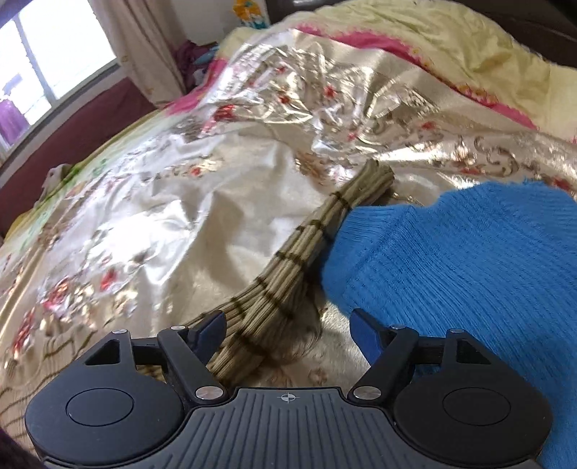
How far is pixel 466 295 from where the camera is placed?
0.11 meters

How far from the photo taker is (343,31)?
12.62 inches

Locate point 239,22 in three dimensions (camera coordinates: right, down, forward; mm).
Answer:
(-305, -1369, 1174)

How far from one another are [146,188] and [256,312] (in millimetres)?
340

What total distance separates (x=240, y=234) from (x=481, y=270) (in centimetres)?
20.5

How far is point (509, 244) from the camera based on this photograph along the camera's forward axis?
11.3 cm

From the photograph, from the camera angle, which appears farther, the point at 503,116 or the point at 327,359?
the point at 503,116

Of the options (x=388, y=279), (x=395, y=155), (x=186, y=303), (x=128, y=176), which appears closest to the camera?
(x=388, y=279)

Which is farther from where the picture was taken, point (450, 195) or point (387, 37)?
point (387, 37)

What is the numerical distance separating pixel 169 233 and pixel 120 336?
0.23 metres

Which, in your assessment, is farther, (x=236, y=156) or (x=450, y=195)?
(x=236, y=156)

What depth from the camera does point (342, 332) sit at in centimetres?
17.5

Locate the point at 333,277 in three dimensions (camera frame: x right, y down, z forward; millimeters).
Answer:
(29, 19, 176)

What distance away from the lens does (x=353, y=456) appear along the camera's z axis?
0.04 meters

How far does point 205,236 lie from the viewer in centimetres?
24.8

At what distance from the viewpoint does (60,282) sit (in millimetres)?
304

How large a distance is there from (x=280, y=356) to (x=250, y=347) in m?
0.02

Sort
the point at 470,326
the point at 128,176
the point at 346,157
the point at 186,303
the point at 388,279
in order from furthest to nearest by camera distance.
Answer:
the point at 128,176 → the point at 346,157 → the point at 186,303 → the point at 388,279 → the point at 470,326

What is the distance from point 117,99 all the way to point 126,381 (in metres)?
1.94

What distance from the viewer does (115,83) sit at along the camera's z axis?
1266mm

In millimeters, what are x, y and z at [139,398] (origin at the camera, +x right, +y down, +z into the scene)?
(-35, 35, 48)

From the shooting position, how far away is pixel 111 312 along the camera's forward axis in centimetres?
22.6

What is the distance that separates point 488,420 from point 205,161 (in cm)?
41.1
